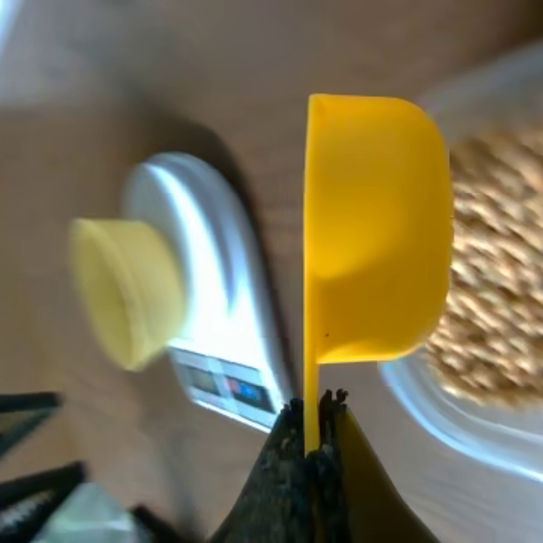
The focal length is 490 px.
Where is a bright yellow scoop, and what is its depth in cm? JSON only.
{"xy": [376, 159], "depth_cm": 10.1}
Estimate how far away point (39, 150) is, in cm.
67.4
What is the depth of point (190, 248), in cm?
33.9
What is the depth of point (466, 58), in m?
0.201
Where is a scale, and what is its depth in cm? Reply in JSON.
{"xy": [178, 195], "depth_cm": 33.3}
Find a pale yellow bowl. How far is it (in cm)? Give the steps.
Location: (121, 254)
Opposite edges: (107, 221), (155, 353)
Size in the image = sqrt((155 - 107)**2 + (353 - 221)**2) = 140 px
Physical size ~ 10.0 cm
Distance from the camera = focal length * physical size / size in the image = 490 * 10.0 / 140 = 35.0 cm
